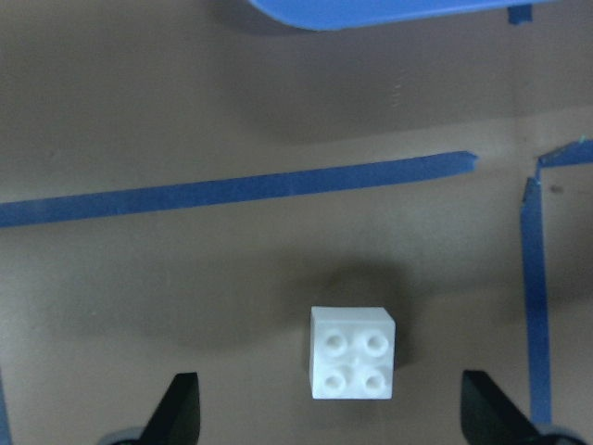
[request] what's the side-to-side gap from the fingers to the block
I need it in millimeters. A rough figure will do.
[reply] 9 mm right
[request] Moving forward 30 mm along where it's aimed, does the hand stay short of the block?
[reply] no
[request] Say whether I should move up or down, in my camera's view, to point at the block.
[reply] up
